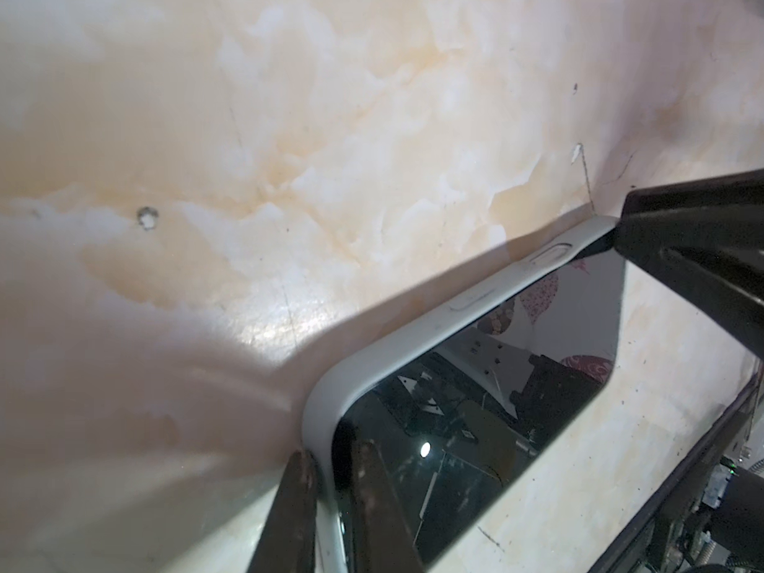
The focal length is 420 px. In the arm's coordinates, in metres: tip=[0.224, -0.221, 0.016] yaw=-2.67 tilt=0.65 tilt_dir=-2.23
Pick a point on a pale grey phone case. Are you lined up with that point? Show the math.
Pale grey phone case: at (436, 314)
Going straight down, the gripper lands at: (303, 451)
Gap right in the picture ≈ 0.040 m
Gap up in the picture ≈ 0.027 m
Picture right, in the arm's axes = (cos(yaw), sin(yaw)) = (cos(-2.67), sin(-2.67)) = (-0.891, -0.454)
Picture up, in the arm's axes = (-sin(yaw), cos(yaw)) = (0.454, -0.891)
Move = gap right * picture right + gap up * picture up = 0.040 * (-0.891, -0.454) + 0.027 * (0.454, -0.891) = (-0.023, -0.042) m
New position = tip + move = (0.224, -0.221) + (-0.023, -0.042) = (0.201, -0.263) m
Length of the move = sqrt((-0.023)^2 + (-0.042)^2) = 0.048 m
Lined up (within 0.02 m)? 0.048 >= 0.02, so no
